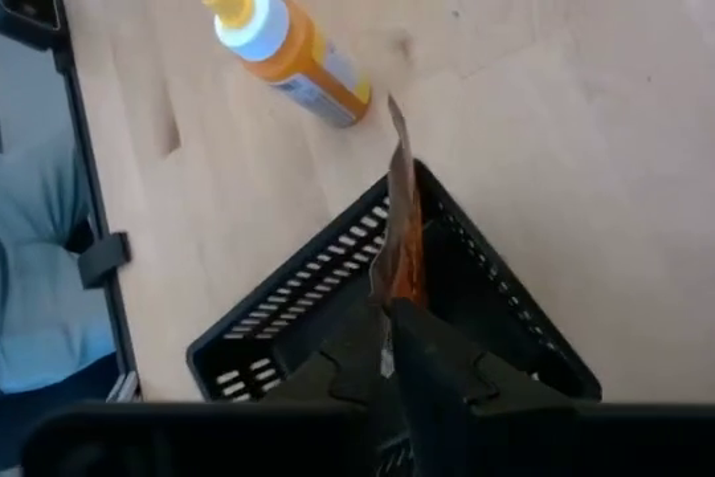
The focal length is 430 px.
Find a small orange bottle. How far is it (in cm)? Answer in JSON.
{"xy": [269, 32], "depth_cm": 16.4}
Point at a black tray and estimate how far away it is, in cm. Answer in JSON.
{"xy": [252, 350], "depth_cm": 24.3}
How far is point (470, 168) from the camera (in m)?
0.22
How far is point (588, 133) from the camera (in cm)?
19.4
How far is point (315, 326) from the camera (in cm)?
24.8
